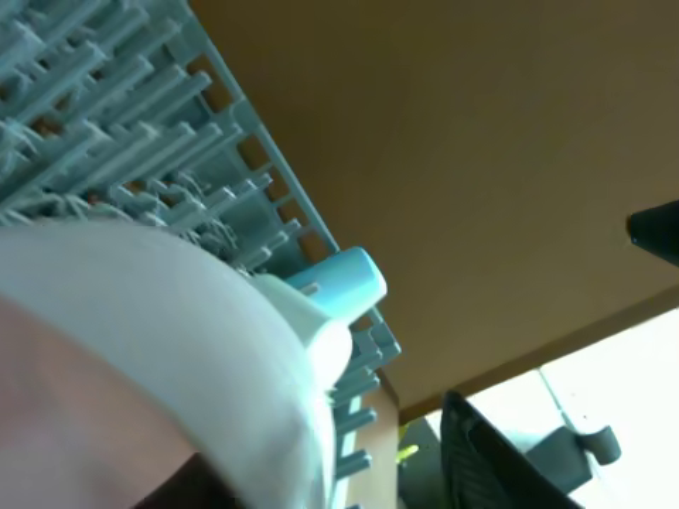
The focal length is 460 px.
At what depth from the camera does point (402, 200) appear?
0.630 metres

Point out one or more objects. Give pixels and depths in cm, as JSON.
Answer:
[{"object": "light blue cup", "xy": [347, 280], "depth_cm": 44.3}]

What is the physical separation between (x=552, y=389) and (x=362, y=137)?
7.708 ft

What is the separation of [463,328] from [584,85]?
380 mm

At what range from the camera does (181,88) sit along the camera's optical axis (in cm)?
44.0

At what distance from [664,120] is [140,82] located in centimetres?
60.2

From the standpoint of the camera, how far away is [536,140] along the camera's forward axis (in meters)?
0.582

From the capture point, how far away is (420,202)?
631 millimetres

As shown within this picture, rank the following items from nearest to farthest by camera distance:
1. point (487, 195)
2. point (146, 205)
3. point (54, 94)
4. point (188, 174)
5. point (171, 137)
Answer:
point (54, 94) < point (171, 137) < point (146, 205) < point (188, 174) < point (487, 195)

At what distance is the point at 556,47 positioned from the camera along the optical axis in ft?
1.751

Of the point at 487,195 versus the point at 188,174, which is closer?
the point at 188,174

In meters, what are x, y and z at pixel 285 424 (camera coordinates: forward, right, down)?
(0.084, -0.010, 0.031)

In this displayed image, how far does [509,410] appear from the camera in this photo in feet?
8.294

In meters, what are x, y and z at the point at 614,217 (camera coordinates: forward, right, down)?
(0.614, 0.380, -0.052)

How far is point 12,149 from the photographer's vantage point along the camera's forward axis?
0.266 m

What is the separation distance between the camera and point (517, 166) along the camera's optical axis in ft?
1.963

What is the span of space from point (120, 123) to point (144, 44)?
107mm

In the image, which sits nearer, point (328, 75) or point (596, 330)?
point (328, 75)
